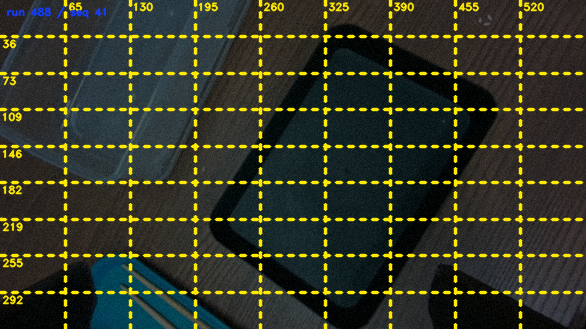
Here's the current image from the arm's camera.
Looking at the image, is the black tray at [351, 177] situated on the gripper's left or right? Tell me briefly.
Right, I think.
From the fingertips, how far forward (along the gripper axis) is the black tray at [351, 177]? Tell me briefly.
0.269m more.
